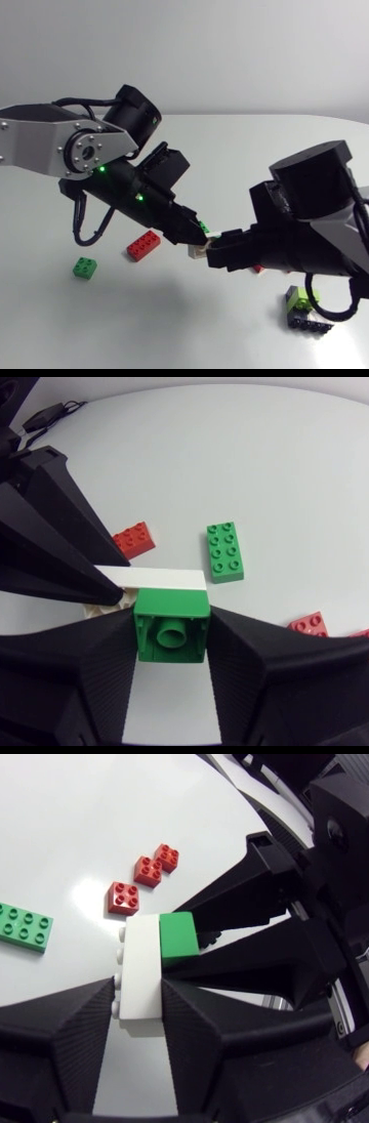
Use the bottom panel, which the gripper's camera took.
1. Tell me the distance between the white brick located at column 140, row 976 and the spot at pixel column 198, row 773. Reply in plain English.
Straight-line distance, the white brick located at column 140, row 976 to the spot at pixel column 198, row 773: 68.5 cm.
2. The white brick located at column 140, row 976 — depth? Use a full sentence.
The white brick located at column 140, row 976 sits 11.7 cm from the camera.
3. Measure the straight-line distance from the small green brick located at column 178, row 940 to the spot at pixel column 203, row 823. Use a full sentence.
distance from the small green brick located at column 178, row 940 to the spot at pixel column 203, row 823 is roughly 40.9 cm
